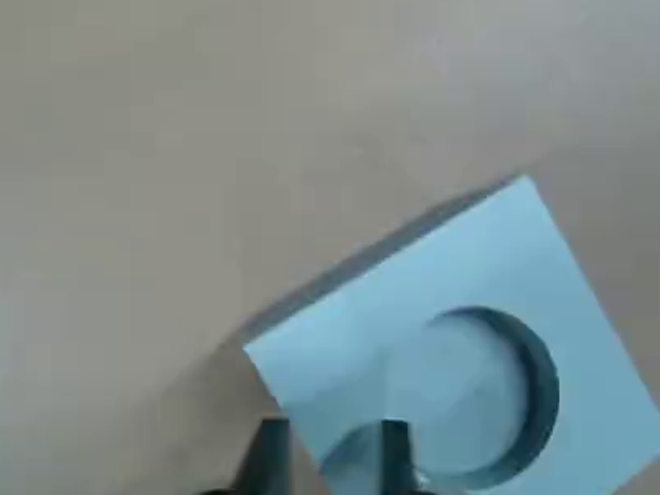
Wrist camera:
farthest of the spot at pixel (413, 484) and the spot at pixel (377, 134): spot at pixel (377, 134)
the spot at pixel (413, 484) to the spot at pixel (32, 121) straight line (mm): 188
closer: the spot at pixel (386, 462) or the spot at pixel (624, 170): spot at pixel (386, 462)
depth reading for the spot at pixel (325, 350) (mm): 163
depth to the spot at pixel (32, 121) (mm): 232
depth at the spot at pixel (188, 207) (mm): 237
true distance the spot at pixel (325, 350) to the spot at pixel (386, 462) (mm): 42
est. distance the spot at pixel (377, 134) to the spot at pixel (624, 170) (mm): 104
